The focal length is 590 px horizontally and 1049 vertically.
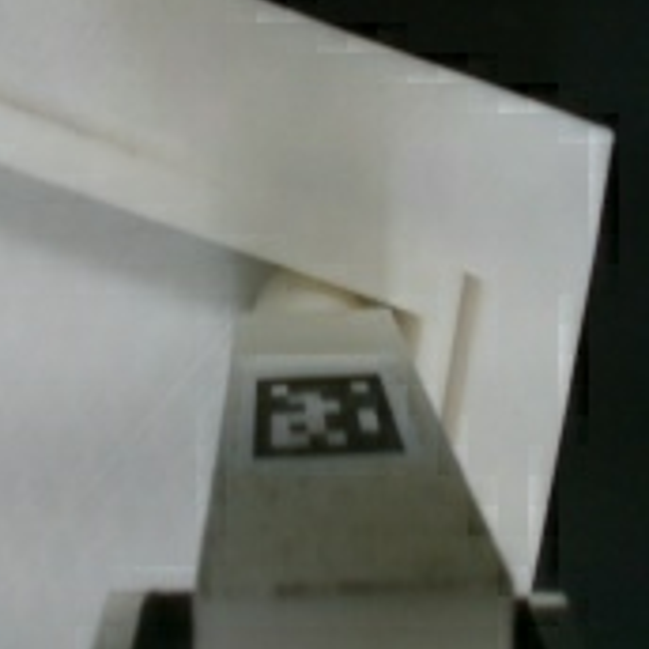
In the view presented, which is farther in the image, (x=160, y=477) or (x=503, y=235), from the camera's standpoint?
(x=160, y=477)

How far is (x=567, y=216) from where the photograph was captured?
0.377 feet

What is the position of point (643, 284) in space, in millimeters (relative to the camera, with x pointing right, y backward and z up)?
(75, -146, 5)

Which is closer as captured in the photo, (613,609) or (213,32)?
(213,32)

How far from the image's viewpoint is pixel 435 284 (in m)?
0.116

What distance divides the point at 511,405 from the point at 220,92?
0.066 meters

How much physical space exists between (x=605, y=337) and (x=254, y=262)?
0.278 feet

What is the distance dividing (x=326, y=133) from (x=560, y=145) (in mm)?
43

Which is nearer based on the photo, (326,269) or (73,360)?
(326,269)

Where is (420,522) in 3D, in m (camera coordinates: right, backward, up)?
(0.011, -0.068, -0.013)

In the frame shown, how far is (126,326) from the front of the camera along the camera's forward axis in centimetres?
14.3

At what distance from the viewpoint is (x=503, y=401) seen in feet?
0.393

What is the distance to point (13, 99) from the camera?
10.8 centimetres

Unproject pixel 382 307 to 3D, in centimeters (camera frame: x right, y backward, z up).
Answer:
(1.2, -11.9, 0.2)

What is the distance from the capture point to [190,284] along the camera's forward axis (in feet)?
0.464

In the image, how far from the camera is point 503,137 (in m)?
0.112

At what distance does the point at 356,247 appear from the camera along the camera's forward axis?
0.375ft

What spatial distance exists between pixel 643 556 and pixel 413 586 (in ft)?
0.397

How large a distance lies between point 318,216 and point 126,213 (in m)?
0.052

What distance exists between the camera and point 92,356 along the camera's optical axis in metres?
0.143

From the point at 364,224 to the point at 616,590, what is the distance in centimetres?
9.4
